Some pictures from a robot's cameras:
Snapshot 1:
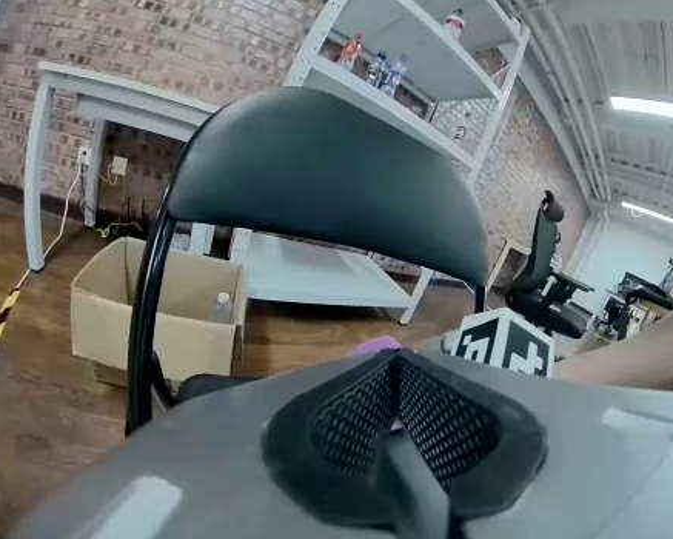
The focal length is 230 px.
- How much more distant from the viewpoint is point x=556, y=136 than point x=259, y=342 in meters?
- 0.961 metres
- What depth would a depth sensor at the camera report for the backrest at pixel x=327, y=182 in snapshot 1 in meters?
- 0.241 metres
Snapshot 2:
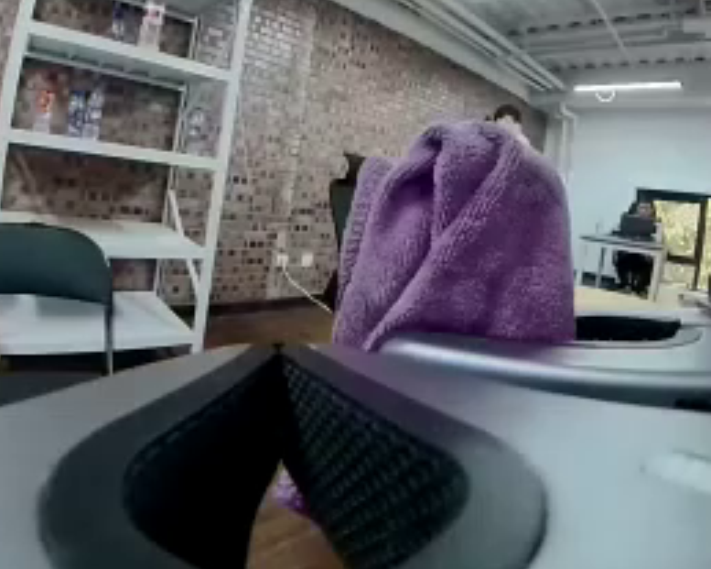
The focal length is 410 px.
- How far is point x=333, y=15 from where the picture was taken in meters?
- 2.671 metres
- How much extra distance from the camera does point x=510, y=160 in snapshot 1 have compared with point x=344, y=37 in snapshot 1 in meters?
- 0.883 metres
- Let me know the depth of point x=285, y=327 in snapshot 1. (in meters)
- 1.051 metres
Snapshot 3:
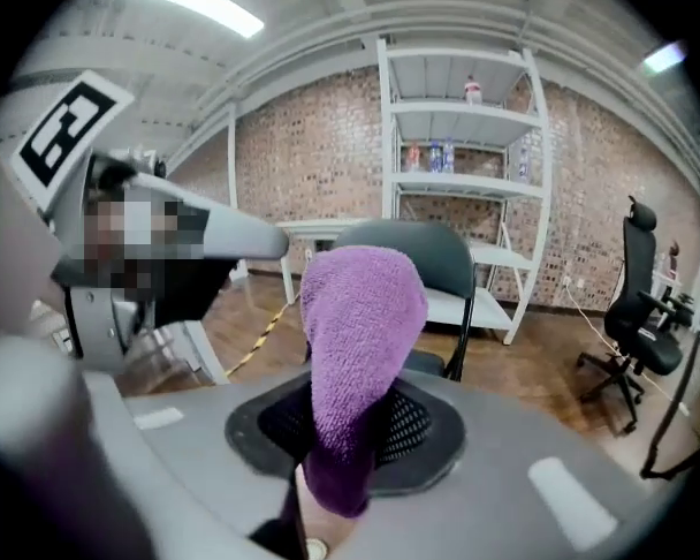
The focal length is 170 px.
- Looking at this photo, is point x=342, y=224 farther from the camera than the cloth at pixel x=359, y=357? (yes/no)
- Yes
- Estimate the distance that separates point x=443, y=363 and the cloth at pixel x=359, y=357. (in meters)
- 0.542 metres
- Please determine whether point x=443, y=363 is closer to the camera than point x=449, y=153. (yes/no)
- Yes
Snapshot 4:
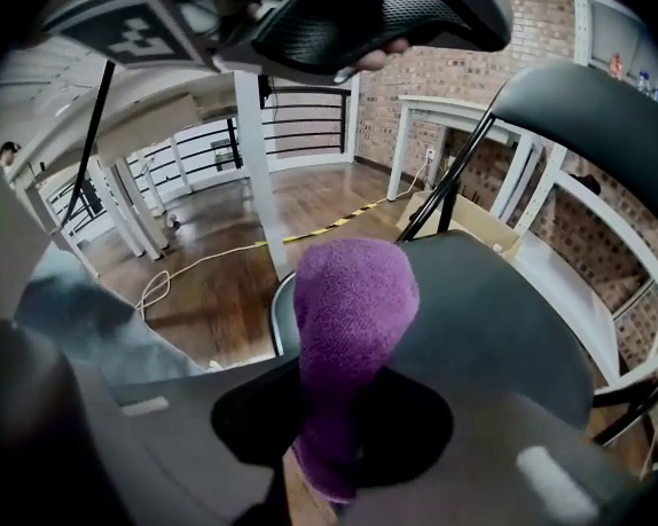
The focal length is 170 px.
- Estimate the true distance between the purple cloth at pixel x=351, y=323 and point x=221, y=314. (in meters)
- 0.696 metres
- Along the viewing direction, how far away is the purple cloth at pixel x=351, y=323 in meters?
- 0.065 metres
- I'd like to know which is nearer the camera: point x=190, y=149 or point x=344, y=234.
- Point x=344, y=234
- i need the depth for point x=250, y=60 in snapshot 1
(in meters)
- 0.955 metres
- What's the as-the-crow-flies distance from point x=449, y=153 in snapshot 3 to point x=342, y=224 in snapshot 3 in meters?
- 0.780 metres
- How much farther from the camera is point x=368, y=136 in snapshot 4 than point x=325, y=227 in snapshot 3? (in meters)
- 0.704 metres
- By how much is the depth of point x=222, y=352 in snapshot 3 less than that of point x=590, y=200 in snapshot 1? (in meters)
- 2.037 metres
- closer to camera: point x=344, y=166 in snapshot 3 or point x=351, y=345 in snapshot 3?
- Point x=351, y=345 in snapshot 3
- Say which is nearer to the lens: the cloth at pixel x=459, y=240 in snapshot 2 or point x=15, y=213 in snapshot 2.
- The cloth at pixel x=459, y=240 in snapshot 2
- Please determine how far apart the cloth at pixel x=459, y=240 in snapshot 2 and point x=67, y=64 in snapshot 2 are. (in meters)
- 2.255 metres
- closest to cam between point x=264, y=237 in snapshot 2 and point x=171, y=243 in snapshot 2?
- Point x=171, y=243 in snapshot 2
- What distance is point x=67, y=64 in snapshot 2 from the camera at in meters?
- 1.530 metres
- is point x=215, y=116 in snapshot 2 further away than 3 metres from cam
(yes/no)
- No
